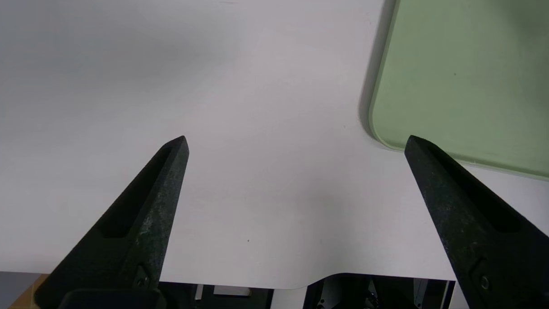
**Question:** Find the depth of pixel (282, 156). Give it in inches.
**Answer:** 11.2in

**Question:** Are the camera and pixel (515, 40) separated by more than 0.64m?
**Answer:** no

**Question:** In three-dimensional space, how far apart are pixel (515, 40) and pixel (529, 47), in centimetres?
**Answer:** 2.0cm

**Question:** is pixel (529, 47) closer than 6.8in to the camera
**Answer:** no

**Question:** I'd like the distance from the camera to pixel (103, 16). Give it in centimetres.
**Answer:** 23.5cm

